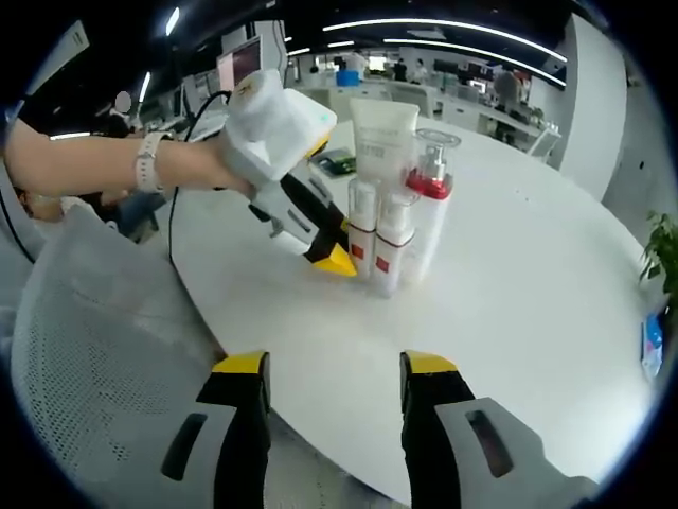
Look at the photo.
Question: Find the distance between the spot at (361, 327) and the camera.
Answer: 8.6 inches

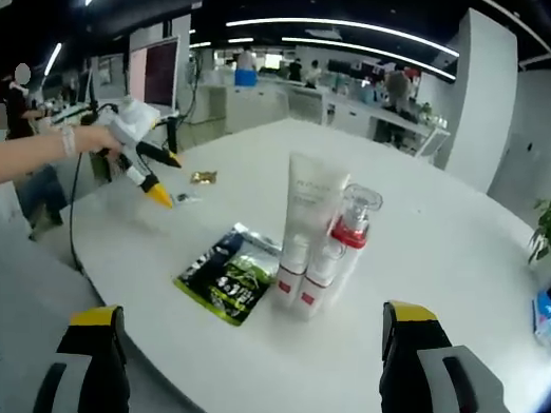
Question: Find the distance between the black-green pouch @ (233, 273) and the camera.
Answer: 12.0 inches

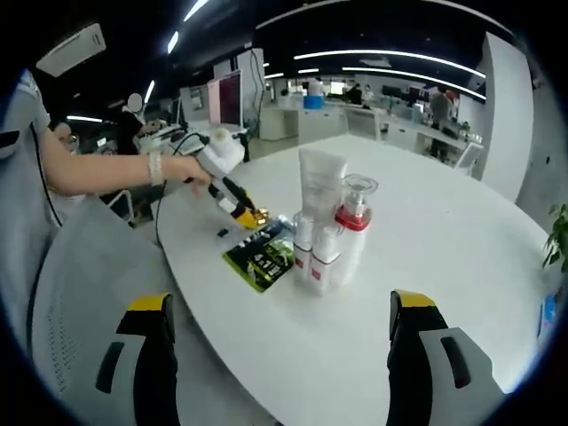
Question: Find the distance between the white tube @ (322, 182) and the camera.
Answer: 8.2 inches

